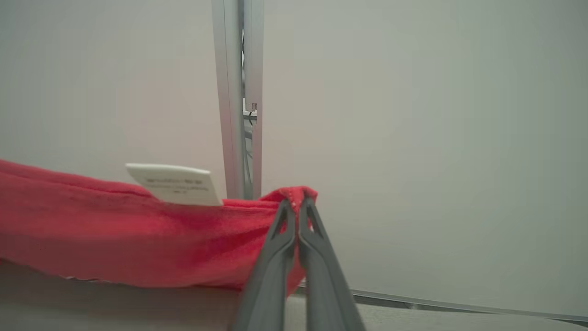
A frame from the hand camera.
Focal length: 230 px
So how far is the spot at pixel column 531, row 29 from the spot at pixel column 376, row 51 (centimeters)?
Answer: Somewhere around 20.4 centimeters.
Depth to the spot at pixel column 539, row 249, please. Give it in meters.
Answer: Depth: 0.413 meters.
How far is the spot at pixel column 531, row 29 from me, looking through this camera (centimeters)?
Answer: Roughly 28.2 centimeters from the viewpoint.
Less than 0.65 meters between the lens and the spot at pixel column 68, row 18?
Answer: yep
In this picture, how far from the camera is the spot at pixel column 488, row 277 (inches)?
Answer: Close to 18.2 inches.
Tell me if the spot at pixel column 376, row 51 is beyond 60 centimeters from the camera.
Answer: nope
